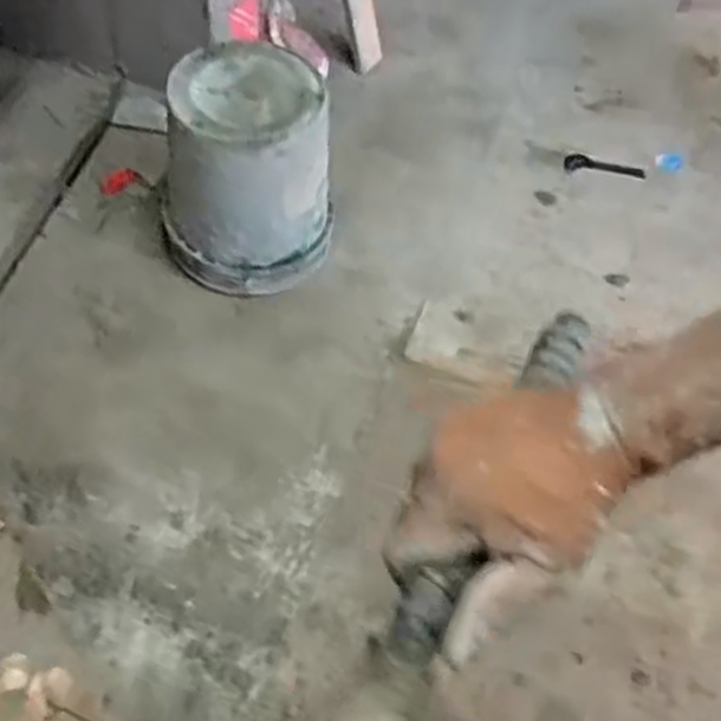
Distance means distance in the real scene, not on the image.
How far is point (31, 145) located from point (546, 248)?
1.130 metres

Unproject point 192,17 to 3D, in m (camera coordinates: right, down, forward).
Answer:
(-0.327, -0.665, 1.795)

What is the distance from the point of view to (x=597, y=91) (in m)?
2.137

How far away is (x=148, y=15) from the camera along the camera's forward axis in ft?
6.037

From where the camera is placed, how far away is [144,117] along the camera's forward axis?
2034mm

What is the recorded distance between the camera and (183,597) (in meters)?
1.358

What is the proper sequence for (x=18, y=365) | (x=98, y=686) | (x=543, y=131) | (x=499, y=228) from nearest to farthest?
(x=98, y=686) < (x=18, y=365) < (x=499, y=228) < (x=543, y=131)

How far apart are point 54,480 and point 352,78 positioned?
1.114 metres

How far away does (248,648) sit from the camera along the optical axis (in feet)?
4.277

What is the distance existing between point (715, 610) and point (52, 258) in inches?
48.94

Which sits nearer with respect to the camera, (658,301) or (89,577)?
(89,577)

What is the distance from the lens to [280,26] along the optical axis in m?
2.193

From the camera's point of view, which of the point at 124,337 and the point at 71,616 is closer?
the point at 71,616

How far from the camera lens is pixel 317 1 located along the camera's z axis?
2.316 metres

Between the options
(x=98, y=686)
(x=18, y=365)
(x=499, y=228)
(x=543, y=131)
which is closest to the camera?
(x=98, y=686)

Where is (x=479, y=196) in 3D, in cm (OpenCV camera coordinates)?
(23.2, -32.0, 182.3)

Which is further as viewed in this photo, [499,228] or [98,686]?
[499,228]

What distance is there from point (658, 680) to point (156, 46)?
1529 millimetres

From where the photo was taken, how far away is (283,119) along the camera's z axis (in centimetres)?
151.3

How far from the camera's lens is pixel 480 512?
40.1 centimetres

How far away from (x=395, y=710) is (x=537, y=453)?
0.127m

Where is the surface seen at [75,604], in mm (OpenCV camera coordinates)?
(-419, 359, 1321)

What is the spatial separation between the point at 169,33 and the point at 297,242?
568 millimetres
